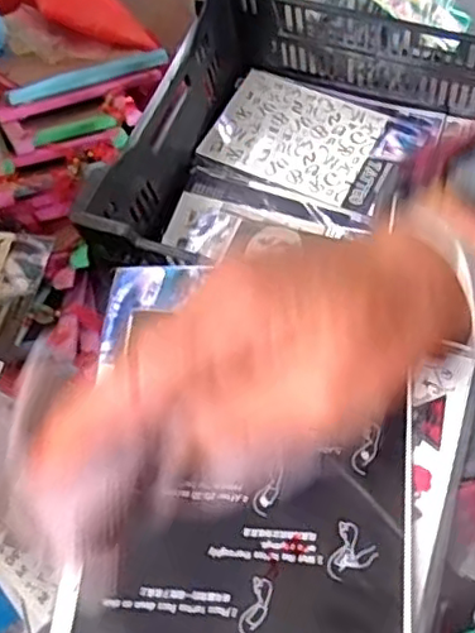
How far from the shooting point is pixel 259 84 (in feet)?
3.33

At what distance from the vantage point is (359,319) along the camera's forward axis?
21.1cm

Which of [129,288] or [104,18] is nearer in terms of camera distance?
[129,288]

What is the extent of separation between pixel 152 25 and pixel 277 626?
1089 mm

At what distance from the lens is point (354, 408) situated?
0.22 metres

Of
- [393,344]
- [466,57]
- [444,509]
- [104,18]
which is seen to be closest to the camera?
[393,344]

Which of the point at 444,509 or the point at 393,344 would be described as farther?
the point at 444,509

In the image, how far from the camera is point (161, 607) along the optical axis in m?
0.36

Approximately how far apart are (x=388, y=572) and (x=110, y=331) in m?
0.20

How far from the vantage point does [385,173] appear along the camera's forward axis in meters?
0.91

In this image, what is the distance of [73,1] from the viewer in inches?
42.01

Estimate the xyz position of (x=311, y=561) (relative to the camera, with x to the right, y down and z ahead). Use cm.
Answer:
(3.8, 12.0, 35.9)

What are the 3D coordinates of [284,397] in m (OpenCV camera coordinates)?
(0.015, 0.024, 0.217)

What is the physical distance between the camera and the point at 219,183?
93.8 cm

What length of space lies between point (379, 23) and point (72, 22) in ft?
1.52

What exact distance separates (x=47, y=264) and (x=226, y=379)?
654mm

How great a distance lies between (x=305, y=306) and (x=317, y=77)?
0.86 metres

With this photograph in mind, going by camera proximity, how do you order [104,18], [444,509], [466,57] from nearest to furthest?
1. [444,509]
2. [466,57]
3. [104,18]

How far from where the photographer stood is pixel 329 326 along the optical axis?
8.32 inches

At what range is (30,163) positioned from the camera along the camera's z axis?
0.87 meters

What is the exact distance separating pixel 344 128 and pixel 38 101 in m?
0.40

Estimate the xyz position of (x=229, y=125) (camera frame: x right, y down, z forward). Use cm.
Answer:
(-0.9, -26.8, 98.9)

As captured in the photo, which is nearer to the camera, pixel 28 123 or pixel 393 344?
pixel 393 344
